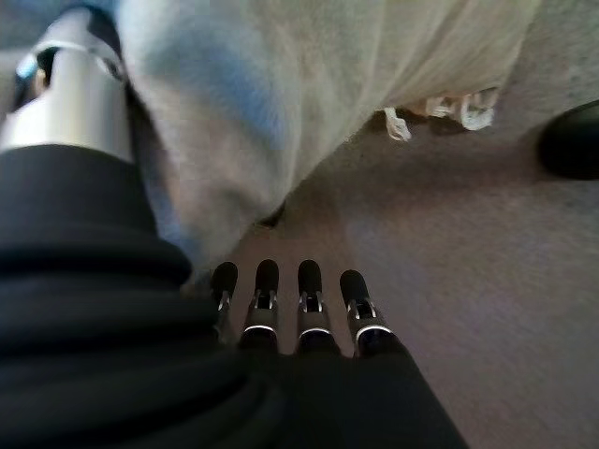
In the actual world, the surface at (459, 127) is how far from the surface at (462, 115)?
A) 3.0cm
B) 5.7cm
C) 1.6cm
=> A
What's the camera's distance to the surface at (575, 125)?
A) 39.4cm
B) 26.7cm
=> B
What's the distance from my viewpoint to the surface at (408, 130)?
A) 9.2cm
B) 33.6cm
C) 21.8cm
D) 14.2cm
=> B
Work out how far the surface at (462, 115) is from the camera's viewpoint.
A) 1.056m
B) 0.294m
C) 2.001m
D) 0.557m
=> B
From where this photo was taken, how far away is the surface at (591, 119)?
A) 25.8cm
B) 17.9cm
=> A
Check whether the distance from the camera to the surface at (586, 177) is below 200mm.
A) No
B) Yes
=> A
